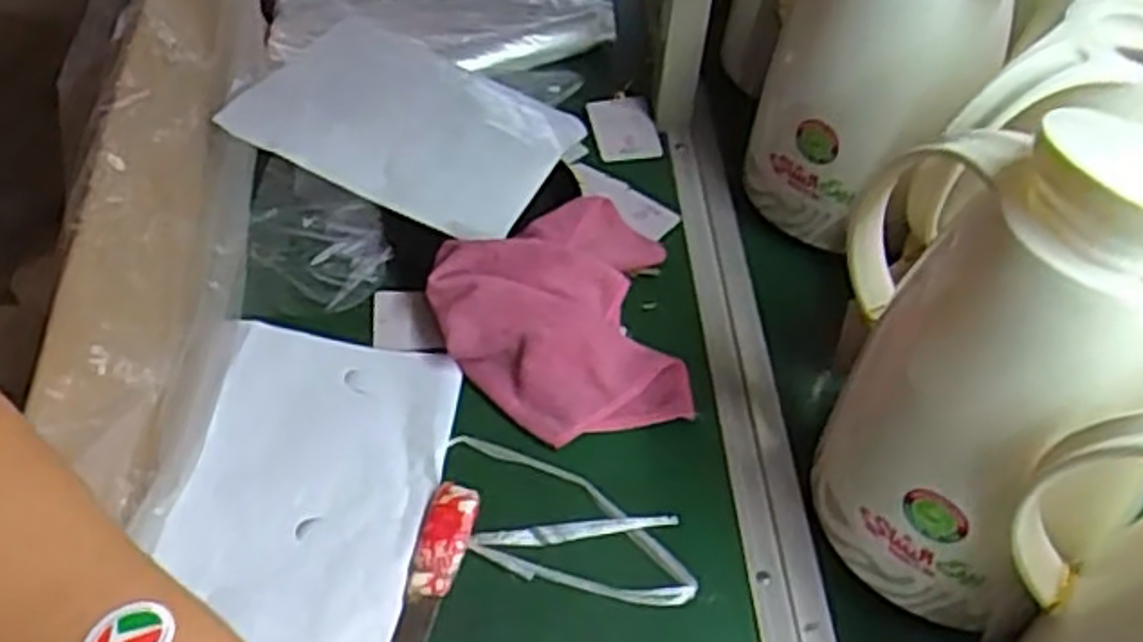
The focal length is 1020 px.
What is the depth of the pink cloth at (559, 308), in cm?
65.7
